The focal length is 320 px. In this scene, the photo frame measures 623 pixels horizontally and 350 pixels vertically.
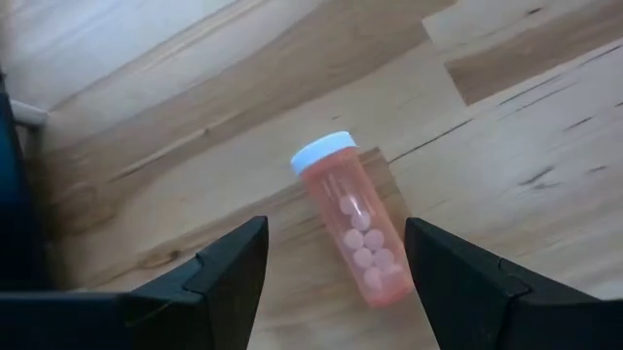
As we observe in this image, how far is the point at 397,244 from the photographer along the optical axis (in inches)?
4.88

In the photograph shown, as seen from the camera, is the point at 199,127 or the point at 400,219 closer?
the point at 400,219

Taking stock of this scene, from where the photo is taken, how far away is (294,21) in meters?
0.15

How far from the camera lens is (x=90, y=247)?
156 millimetres

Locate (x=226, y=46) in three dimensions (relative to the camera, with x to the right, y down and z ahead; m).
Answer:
(-0.042, -0.064, 0.152)

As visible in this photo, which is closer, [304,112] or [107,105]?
[304,112]

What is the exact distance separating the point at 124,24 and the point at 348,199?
15.2cm

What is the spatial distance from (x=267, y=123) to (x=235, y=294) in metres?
0.09

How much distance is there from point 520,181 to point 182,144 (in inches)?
5.79

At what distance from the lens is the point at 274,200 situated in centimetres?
13.9

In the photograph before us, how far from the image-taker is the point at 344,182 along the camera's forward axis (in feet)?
0.40

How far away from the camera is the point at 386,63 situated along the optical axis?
5.33 inches

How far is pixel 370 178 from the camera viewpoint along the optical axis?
132 mm

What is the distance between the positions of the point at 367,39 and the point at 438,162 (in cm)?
6.2

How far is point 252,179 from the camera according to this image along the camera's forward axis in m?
0.14

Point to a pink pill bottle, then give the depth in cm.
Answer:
(352, 233), 12.1 cm

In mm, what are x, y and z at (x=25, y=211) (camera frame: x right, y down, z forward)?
(-141, 17, 153)

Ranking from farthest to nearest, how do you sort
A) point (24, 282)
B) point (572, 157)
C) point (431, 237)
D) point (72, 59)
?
1. point (72, 59)
2. point (24, 282)
3. point (572, 157)
4. point (431, 237)
